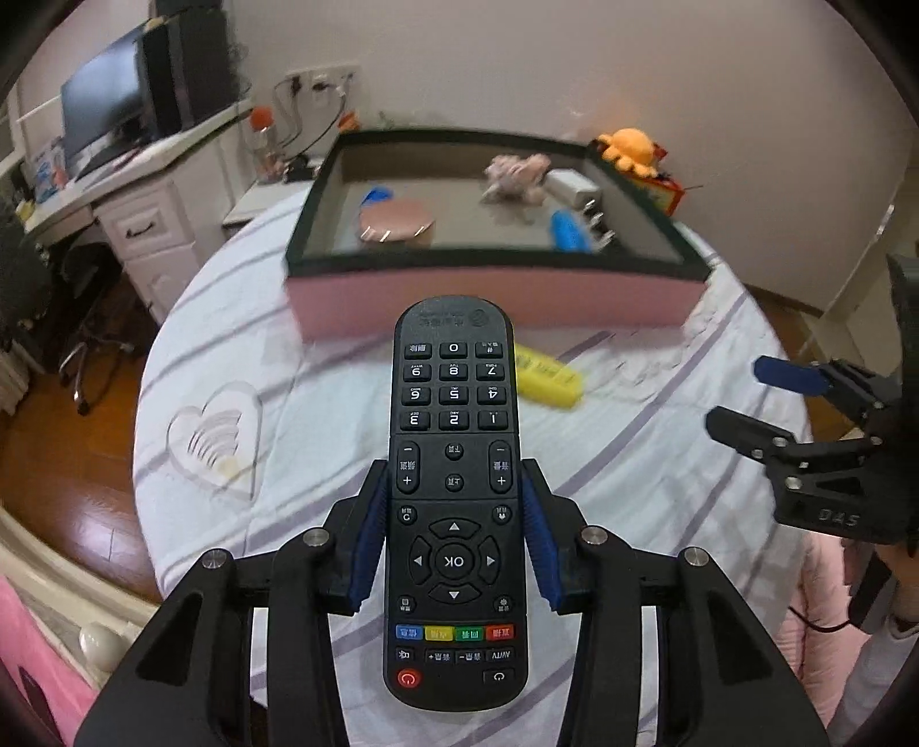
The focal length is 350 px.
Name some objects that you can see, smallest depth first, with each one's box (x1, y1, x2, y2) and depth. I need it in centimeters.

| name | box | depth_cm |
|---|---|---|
| pink box | [286, 130, 710, 340] | 17.4 |
| yellow highlighter | [514, 344, 583, 409] | 18.3 |
| pink round object | [360, 198, 434, 243] | 18.5 |
| pink plush toy | [482, 153, 550, 205] | 27.9 |
| white drawer cabinet | [125, 244, 200, 324] | 70.7 |
| orange octopus toy | [596, 128, 658, 178] | 82.5 |
| clear plastic bottle | [249, 107, 285, 184] | 84.3 |

